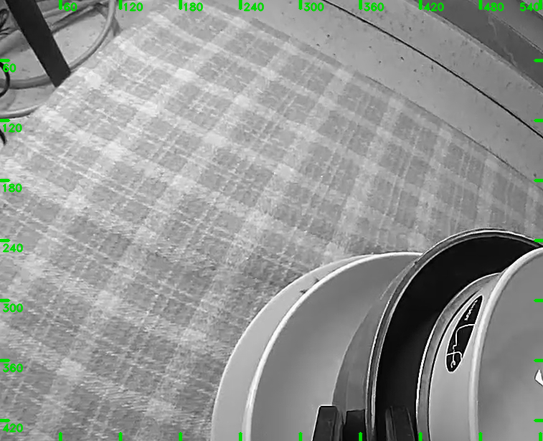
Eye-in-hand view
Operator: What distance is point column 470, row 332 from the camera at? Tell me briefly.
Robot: Somewhere near 10.0cm.
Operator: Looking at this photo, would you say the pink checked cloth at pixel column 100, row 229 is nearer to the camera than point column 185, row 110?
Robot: yes
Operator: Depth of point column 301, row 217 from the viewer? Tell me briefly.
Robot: About 26.0cm from the camera.
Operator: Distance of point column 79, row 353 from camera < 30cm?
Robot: yes
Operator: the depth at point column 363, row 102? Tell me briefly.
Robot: Roughly 33.2cm.
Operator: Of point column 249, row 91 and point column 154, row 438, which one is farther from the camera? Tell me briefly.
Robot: My answer is point column 249, row 91.
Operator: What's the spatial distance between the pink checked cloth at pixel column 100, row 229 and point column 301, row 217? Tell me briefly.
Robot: About 11.5cm apart.
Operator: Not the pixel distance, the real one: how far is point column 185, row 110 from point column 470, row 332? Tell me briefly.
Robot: roughly 23.2cm
